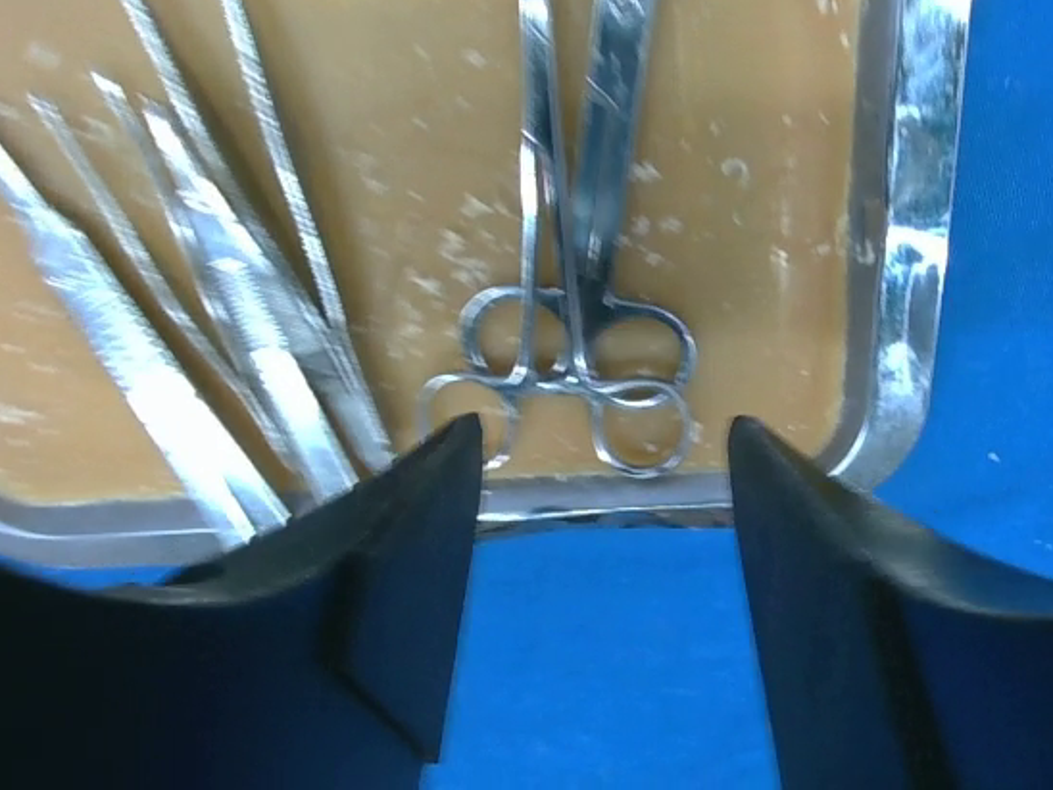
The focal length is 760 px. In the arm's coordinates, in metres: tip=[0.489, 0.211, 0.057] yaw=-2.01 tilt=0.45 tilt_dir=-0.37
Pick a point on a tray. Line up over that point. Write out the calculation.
Tray: pixel (854, 329)
Going straight down, the gripper lands at: (610, 361)
Gap right in the image ≈ 0.055 m
Gap up in the image ≈ 0.009 m
Image right, in the arm's axes = (cos(yaw), sin(yaw)) = (cos(-2.01), sin(-2.01)) = (-0.425, -0.905)
Image up, in the arm's axes = (-sin(yaw), cos(yaw)) = (0.905, -0.425)
Move = gap right · image right + gap up · image up = 0.055 · (-0.425, -0.905) + 0.009 · (0.905, -0.425) = (-0.015, -0.054) m
New position = tip + move = (0.489, 0.211) + (-0.015, -0.054) = (0.474, 0.157) m
Length of the move = √((-0.015)² + (-0.054)²) = 0.056 m
Lined up before moving (within 0.02 m)? 0.056 ≥ 0.02, so no
